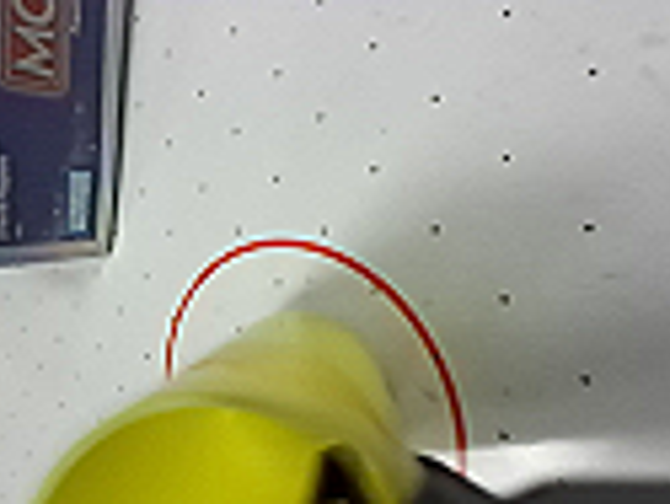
From the lens, point 8,340 is about 10.7 inches away.
From the lens, point 597,77 is about 4.4 inches away.
From the lens, point 565,61 is about 4.6 inches away.
From the lens, point 651,265 is about 4.3 inches away.
From the lens, point 410,367 is about 5.5 inches away.
From the lens, point 142,115 is about 7.7 inches away.
